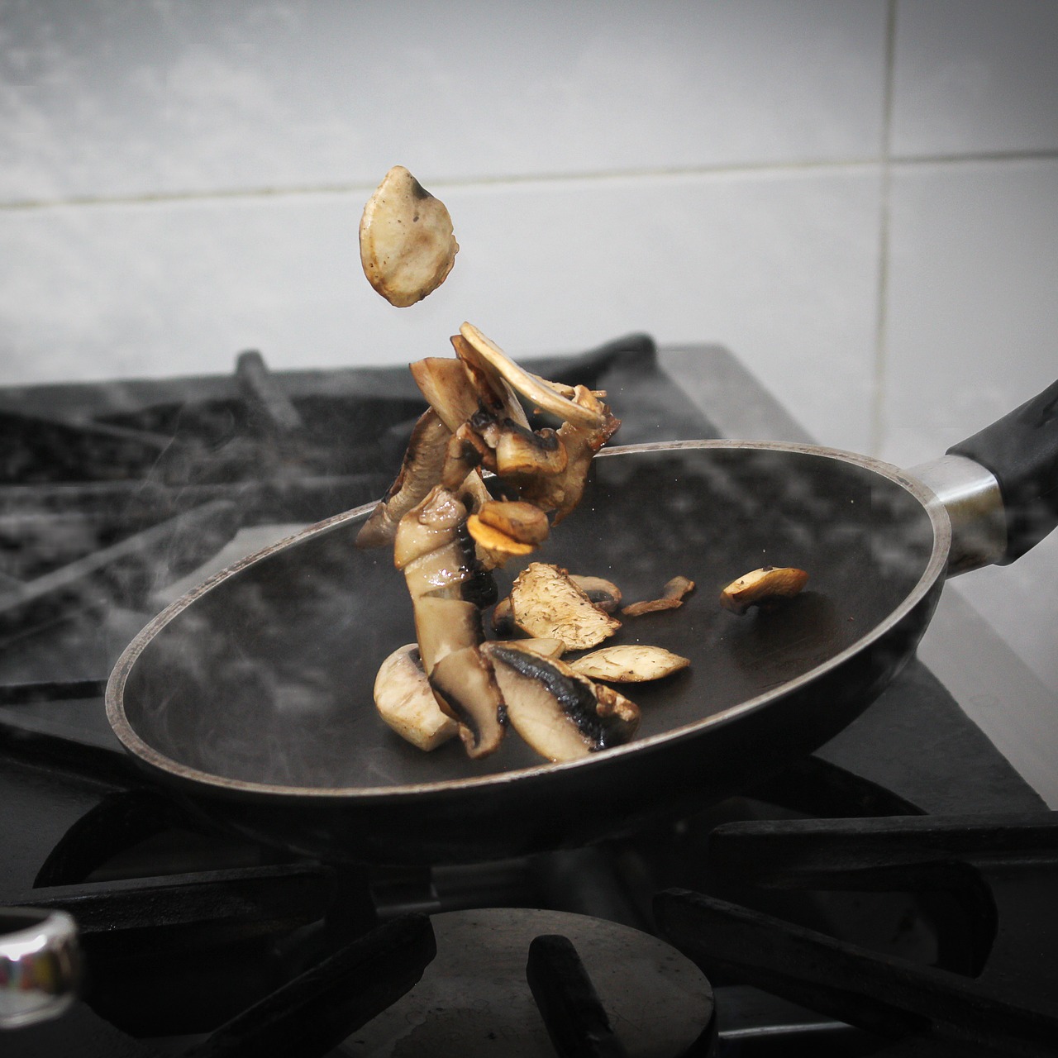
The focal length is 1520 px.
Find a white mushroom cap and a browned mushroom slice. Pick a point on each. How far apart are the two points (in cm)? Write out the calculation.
White mushroom cap: pixel (405, 239), depth ~ 44.1 cm
Browned mushroom slice: pixel (559, 705), depth ~ 41.4 cm
Gap across the image ~ 13.9 cm
Depth gap = 44.1 - 41.4 = 2.7 cm
Total distance = sqrt(gap across the image**2 + depth gap**2) = sqrt(13.9**2 + 2.7**2) = 14.2 cm
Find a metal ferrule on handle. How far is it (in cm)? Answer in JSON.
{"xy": [967, 510], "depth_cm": 47.8}
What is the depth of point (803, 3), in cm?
64.3
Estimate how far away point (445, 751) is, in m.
0.464
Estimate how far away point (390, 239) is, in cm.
43.8
